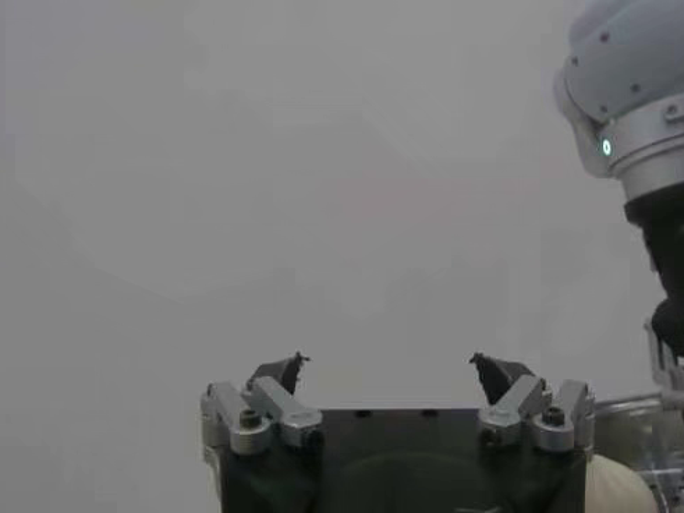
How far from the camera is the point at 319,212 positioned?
69.4cm

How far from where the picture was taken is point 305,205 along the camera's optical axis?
0.69m

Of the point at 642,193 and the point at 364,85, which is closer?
the point at 642,193

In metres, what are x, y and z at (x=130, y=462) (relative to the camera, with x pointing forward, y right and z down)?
(0.640, -0.291, 0.283)

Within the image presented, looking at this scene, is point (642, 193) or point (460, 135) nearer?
point (642, 193)

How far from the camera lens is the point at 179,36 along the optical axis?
0.70 meters

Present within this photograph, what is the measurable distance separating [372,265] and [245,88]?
33.0 cm

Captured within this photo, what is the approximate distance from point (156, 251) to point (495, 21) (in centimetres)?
65.5

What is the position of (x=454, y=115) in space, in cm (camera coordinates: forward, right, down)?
(73.3, 18.3, -22.8)

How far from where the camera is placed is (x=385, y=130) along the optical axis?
71.8 centimetres

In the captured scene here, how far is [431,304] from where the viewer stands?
68.7 centimetres

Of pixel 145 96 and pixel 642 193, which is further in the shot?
pixel 145 96

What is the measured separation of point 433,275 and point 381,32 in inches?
15.58

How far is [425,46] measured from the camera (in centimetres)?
73.7

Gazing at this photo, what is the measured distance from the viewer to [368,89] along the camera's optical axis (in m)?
0.72

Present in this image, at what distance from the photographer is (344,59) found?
0.72 metres

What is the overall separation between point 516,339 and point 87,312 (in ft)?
2.06

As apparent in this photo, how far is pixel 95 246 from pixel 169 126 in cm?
20.2

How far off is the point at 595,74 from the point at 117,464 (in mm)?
714

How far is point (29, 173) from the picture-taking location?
26.24 inches

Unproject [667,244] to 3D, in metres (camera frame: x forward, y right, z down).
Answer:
(0.271, 0.202, -0.007)
